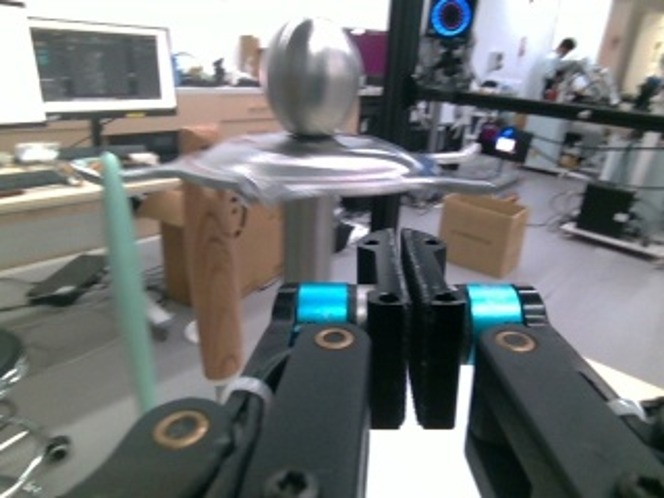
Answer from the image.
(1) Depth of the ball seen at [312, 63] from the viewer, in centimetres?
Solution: 13.5 centimetres
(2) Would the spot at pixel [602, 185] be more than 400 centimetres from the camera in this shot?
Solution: No
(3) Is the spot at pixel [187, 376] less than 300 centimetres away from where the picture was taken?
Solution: Yes
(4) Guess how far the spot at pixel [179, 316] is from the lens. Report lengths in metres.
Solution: 1.949 metres
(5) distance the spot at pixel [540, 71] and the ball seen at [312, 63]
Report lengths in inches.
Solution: 229.9 inches
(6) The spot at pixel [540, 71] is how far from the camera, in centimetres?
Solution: 506.0 centimetres
